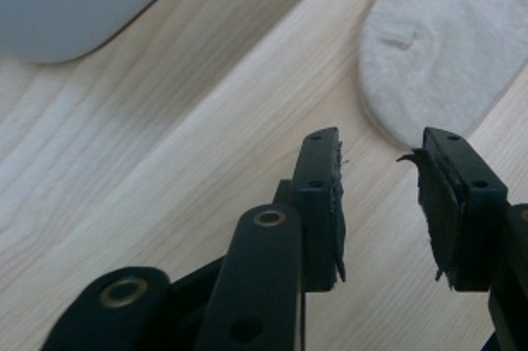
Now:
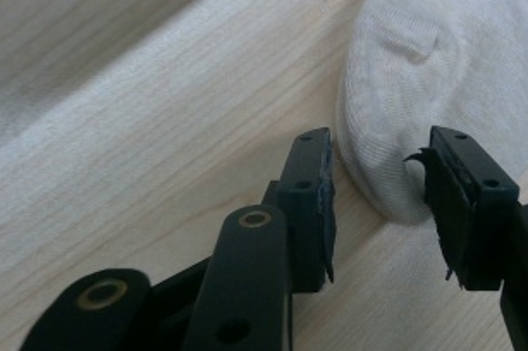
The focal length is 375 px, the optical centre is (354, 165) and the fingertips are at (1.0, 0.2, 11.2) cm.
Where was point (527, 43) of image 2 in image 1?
[476, 27]
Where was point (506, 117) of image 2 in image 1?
[468, 77]
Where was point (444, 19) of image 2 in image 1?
[420, 20]
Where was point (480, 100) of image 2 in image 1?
[449, 65]
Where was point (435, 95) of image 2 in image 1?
[420, 67]
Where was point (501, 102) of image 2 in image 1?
[463, 65]
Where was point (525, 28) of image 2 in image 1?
[475, 17]
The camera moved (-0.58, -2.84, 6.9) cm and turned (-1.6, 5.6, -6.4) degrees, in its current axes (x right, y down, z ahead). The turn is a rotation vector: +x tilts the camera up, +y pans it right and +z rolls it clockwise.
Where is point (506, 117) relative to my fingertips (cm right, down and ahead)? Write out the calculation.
Same point in image 1: (468, 77)
Lens distortion: small
With the camera's turn undone = (468, 77) rotated by (1.6, -5.6, 6.4) degrees = (439, 79)
Shift in x = 439 - 506 = -67 px
Pixels from centre = 439 - 354 = 85 px
Depth = (focal length * move right - pixels from centre * move ahead) / shift = (375 * (-0.58) - 85 * 6.9) / (-67) = (-217.5 - 586.5) / (-67) = -804 / (-67) = 12.0 cm
Right of the camera = (x - centre x) * depth / focal length = (506 - 354) * 12.0 / 375 = 4.9 cm
Down from the camera = (y - centre y) * depth / focal length = (117 - 165) * 12.0 / 375 = -1.5 cm
Offset = (right, down, depth) - fingertips = (4.9, -1.5, 12.0) - (1.0, 0.2, 11.2) = (3.9, -1.7, 0.8) cm
Is that point where the fingertips would close? maybe
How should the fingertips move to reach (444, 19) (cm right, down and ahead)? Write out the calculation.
Same point in image 1: (420, 20)
Lens distortion: small
With the camera's turn undone = (420, 20) rotated by (1.6, -5.6, 6.4) degrees = (400, 16)
Shift in x = 400 - 444 = -44 px
Pixels from centre = 400 - 354 = 46 px
Depth = (focal length * move right - pixels from centre * move ahead) / shift = (375 * (-0.58) - 46 * 6.9) / (-44) = (-217.5 - 317.4) / (-44) = -534.9 / (-44) = 12.2 cm
Right of the camera = (x - centre x) * depth / focal length = (444 - 354) * 12.2 / 375 = 2.9 cm
Down from the camera = (y - centre y) * depth / focal length = (19 - 165) * 12.2 / 375 = -4.7 cm
Offset = (right, down, depth) - fingertips = (2.9, -4.7, 12.2) - (1.0, 0.2, 11.2) = (1.9, -4.9, 1.0) cm
Is that point where the fingertips would close? no
